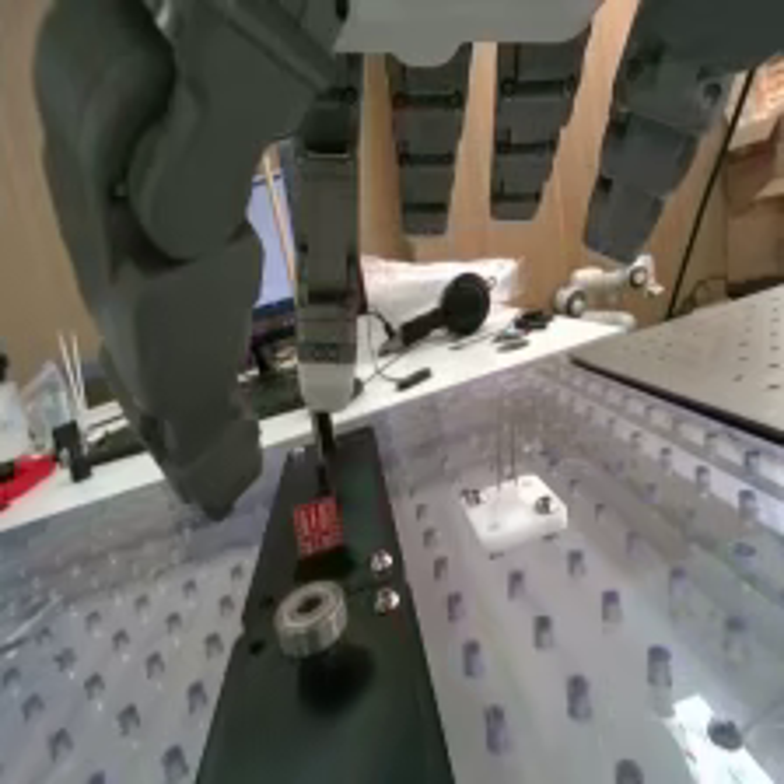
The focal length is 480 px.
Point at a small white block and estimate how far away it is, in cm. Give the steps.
Location: (512, 516)
Edge pixels: (473, 527), (559, 498)
Size in pixels = √((559 − 473)² + (527 − 498)²) = 91 px
Actual size ≈ 3.9 cm
Depth = focal length × actual size / size in pixels = 480 × 3.9 / 91 = 20.6 cm
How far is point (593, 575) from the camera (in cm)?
17.4
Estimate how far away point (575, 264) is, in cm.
270.5
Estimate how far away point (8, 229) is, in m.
2.449
